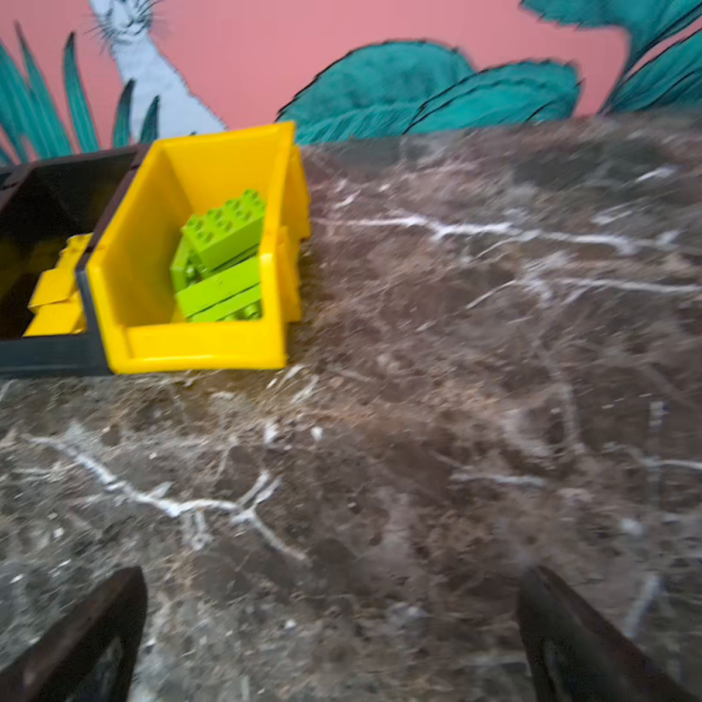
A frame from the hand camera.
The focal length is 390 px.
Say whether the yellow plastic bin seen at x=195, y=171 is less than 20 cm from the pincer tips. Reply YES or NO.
NO
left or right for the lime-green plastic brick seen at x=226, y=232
left
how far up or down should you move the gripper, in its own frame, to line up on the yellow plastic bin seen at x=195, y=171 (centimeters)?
7.4 cm up
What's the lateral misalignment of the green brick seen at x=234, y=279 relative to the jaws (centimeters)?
6.6 cm to the left
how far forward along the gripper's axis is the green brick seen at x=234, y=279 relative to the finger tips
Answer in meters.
0.222 m
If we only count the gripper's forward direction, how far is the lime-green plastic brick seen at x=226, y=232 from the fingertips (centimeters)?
23.3 cm
